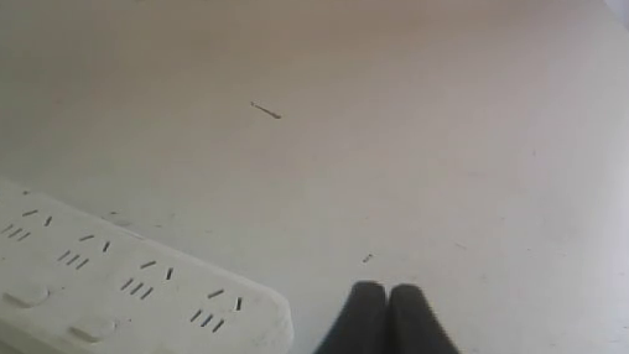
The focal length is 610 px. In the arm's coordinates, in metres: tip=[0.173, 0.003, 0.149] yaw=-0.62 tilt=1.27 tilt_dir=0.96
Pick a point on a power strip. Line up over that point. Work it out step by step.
Power strip: pixel (129, 317)
Where the gripper would land: below the picture
Error right in the picture ≈ -0.099 m
Error up in the picture ≈ 0.077 m
Picture right, in the arm's axes = (cos(yaw), sin(yaw)) = (cos(-0.62), sin(-0.62)) = (0.814, -0.581)
Picture up, in the arm's axes = (-sin(yaw), cos(yaw)) = (0.581, 0.814)
Move = error right * picture right + error up * picture up = -0.099 * (0.814, -0.581) + 0.077 * (0.581, 0.814) = (-0.036, 0.120) m
Target = tip + move = (0.173, 0.003) + (-0.036, 0.120) = (0.137, 0.123) m
Distance to move = sqrt((-0.036)^2 + 0.120^2) = 0.125 m
Lined up before moving (within 0.02 m)? 0.125 >= 0.02, so no
